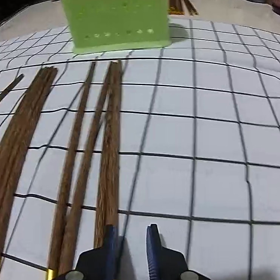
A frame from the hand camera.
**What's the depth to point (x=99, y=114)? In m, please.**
0.207 metres

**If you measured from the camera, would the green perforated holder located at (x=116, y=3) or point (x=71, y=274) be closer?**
Point (x=71, y=274)

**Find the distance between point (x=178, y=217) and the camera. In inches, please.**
5.3 inches

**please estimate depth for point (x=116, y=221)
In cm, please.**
13.7 centimetres

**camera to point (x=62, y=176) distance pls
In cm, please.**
16.2 centimetres

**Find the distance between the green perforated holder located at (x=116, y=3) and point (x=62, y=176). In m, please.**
0.223 metres

